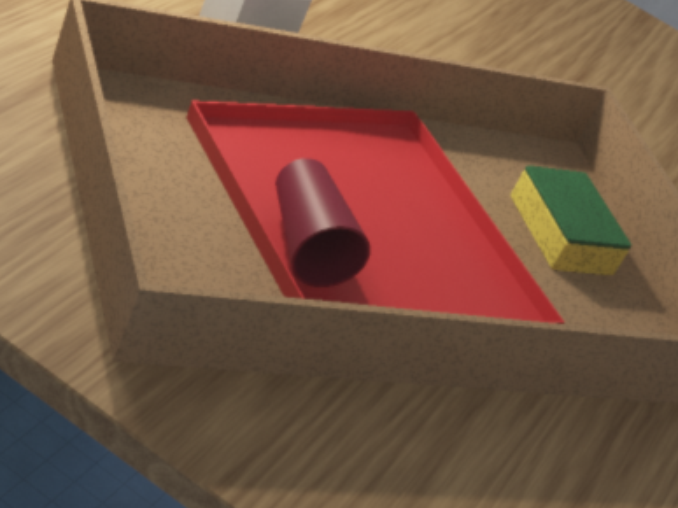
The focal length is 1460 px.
> is the camera less than 0.5 m away from the cup located at (312, 214)
no
> Does the camera see the tray located at (388, 197) at a greater distance than the spot at pixel (295, 487)?
yes
> What is the depth value of the sponge located at (570, 221)?
1.41 m
> How far back from the lens is the spot at pixel (536, 235)?
1.44 m
> How far is the spot at pixel (375, 32) from me, looking through this camera?
1.66 m
> Estimate the distance that separates the sponge located at (570, 221) and the cup located at (312, 214).
0.31 m
> As seen in the photo, which lies farther from the camera: the spot at pixel (477, 328) or the spot at pixel (274, 48)?
the spot at pixel (274, 48)
